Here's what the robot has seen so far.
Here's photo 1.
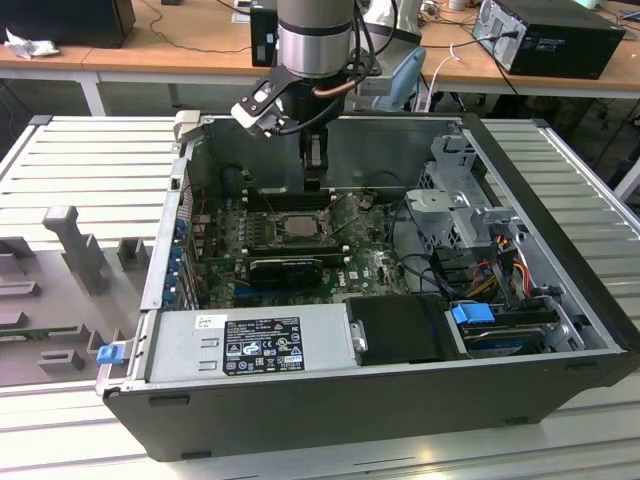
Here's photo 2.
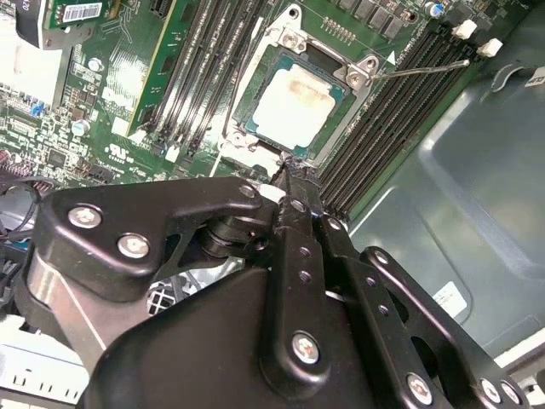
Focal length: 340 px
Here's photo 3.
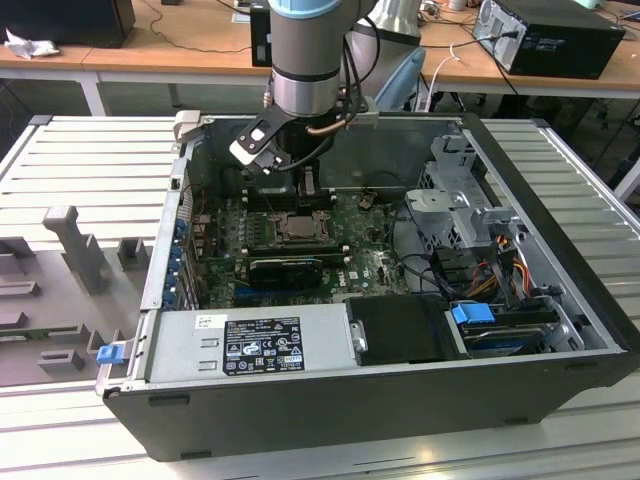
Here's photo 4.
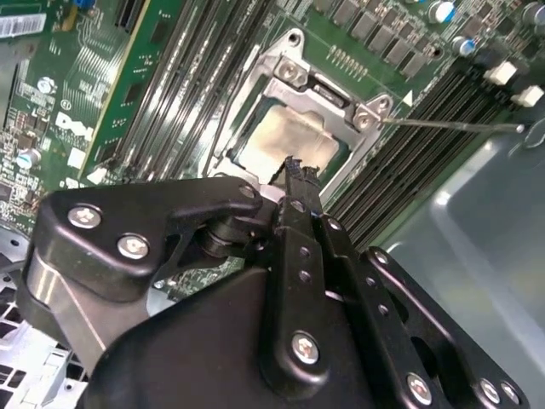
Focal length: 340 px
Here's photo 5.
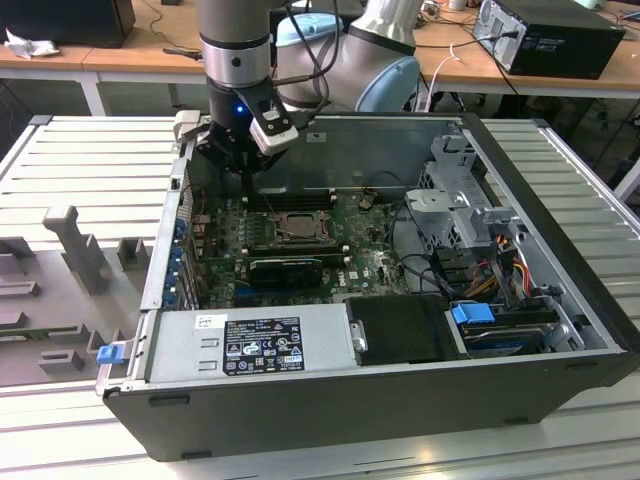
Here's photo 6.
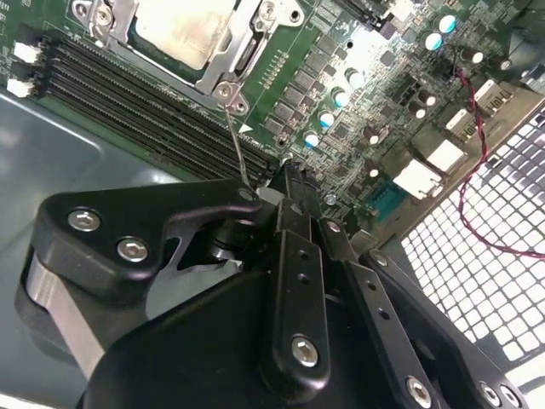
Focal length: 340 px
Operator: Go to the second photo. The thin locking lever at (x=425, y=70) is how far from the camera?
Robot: Approx. 20.4 cm.
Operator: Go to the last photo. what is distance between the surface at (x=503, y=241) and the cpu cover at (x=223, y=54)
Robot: Approx. 15.8 cm.
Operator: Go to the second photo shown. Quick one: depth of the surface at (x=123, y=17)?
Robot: Approx. 19.2 cm.
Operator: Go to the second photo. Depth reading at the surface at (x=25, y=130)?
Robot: Approx. 22.9 cm.
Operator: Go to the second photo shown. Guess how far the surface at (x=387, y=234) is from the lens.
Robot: Approx. 23.1 cm.
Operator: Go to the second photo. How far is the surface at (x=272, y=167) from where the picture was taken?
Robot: Approx. 23.8 cm.
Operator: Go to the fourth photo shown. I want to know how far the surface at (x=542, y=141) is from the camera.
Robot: Approx. 16.1 cm.
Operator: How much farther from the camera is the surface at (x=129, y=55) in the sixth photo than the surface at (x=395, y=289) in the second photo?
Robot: 7.4 cm.
